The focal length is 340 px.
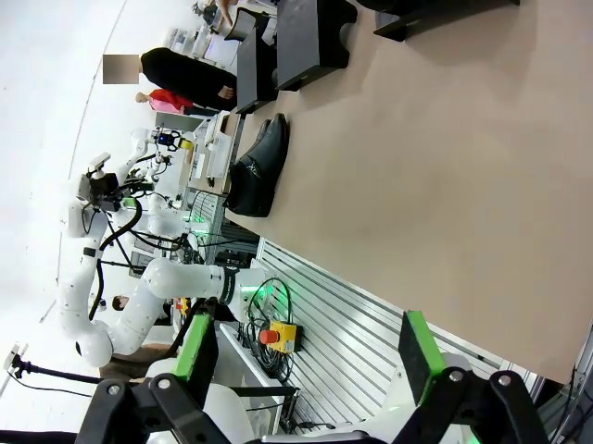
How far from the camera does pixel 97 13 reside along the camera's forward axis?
12.549ft

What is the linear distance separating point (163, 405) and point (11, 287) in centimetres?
591.3

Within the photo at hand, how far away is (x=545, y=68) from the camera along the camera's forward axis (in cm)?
25.0

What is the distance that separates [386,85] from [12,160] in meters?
5.479

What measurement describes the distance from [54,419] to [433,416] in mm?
3472

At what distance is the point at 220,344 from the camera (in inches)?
49.91

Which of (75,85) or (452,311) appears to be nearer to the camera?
(452,311)

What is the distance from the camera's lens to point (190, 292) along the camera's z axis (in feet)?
3.246

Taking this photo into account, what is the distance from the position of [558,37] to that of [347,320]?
2.120ft

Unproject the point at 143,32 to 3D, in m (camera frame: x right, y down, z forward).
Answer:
(-2.432, -3.099, 4.274)

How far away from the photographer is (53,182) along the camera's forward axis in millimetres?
4023

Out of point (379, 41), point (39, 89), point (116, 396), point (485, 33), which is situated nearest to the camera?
point (116, 396)

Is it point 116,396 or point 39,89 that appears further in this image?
point 39,89

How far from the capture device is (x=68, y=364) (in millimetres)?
2975

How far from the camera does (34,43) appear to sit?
3.434 meters

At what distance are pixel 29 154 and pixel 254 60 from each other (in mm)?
4836

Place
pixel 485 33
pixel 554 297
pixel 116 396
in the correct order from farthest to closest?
pixel 485 33 → pixel 554 297 → pixel 116 396

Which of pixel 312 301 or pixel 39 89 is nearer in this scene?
pixel 312 301

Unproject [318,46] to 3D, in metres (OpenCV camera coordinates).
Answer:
(0.040, -0.352, 0.583)

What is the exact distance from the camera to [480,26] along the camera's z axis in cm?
32.7

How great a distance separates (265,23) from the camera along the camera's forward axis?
362.5 cm

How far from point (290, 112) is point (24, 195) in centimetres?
505.8

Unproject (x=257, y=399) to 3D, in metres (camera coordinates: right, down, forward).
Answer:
(-0.120, 0.509, 0.910)
